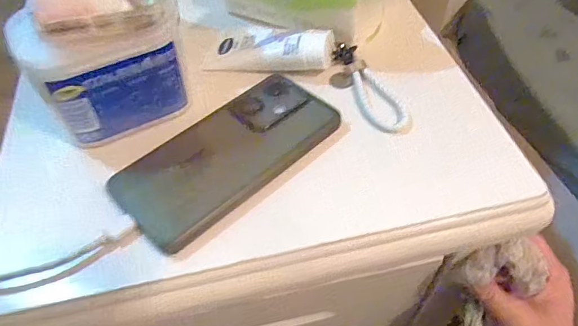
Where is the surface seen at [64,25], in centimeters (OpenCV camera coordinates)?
(-13.8, -8.5, 26.8)

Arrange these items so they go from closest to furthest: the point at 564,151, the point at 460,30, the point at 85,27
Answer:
1. the point at 85,27
2. the point at 564,151
3. the point at 460,30

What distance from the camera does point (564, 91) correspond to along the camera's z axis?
1.571 feet

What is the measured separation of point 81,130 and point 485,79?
0.480 meters

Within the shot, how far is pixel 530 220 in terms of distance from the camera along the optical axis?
30.5cm

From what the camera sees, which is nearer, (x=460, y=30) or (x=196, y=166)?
(x=196, y=166)

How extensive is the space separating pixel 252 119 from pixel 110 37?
113mm

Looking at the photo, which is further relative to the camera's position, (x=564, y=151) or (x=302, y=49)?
(x=564, y=151)

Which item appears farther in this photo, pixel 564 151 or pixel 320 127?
pixel 564 151

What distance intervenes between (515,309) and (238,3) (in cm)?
37.6

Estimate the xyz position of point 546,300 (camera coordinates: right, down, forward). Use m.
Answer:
(0.208, 0.111, 0.353)

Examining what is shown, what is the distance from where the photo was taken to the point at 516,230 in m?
0.314

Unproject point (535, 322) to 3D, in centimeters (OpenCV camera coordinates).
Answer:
(20.0, 12.9, 35.4)

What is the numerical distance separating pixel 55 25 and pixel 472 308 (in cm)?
38.3

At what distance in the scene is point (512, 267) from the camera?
332 millimetres

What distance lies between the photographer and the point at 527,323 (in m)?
0.356

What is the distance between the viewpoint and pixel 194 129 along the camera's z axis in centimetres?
33.0

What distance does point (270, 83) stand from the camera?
361 mm

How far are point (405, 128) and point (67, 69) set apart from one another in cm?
24.0

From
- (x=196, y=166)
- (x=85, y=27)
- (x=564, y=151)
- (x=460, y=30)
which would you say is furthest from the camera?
(x=460, y=30)

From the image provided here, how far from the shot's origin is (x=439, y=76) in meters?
0.377

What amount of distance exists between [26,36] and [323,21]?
0.233m

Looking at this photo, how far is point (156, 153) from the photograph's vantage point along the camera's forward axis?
0.310m
